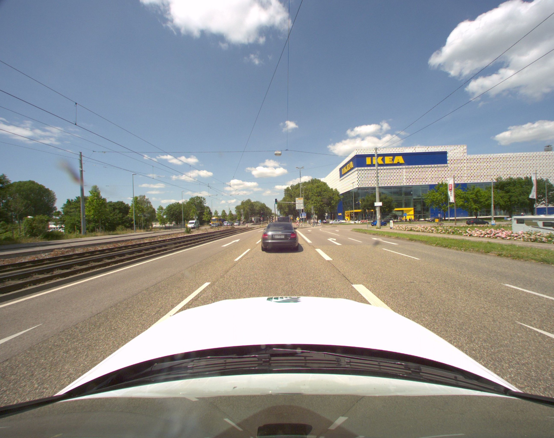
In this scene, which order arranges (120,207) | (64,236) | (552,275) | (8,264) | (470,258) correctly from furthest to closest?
(120,207), (64,236), (8,264), (470,258), (552,275)

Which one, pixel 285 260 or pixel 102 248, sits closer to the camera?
pixel 285 260

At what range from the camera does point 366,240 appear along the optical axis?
568 inches

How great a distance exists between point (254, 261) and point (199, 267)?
6.24 feet

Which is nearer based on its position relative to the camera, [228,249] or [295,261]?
[295,261]

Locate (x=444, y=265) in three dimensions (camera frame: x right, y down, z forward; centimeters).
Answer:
(523, 149, 663)

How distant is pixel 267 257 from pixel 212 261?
208 centimetres

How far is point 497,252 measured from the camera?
833 centimetres

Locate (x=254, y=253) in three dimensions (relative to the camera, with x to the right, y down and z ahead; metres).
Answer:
(-1.24, 1.63, 9.66)

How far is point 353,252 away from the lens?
938 centimetres

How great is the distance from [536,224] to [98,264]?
120ft

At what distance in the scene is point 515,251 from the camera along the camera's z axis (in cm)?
790

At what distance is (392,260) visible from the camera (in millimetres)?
7353

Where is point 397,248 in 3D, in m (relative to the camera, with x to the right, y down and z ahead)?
(5.91, 1.53, 10.55)

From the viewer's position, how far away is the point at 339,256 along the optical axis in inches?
335

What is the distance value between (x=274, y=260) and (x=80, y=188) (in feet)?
122

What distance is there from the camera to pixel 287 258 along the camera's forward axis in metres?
8.09

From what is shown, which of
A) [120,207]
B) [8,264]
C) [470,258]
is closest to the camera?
[470,258]

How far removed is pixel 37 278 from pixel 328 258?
32.0ft

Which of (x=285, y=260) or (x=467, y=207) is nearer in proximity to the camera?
(x=285, y=260)

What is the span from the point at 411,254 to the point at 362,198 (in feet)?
243

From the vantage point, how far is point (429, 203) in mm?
78319

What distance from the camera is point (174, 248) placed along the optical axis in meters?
12.9
